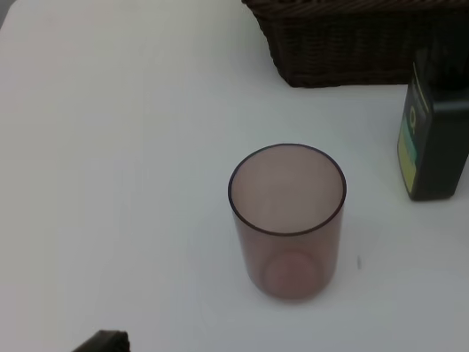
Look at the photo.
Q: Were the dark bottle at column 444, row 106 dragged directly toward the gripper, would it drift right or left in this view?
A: Left.
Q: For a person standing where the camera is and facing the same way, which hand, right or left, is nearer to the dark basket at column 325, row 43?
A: Right.
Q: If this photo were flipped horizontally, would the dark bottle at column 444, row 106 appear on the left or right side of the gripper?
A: Left.
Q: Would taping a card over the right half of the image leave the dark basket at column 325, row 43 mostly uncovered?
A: No.
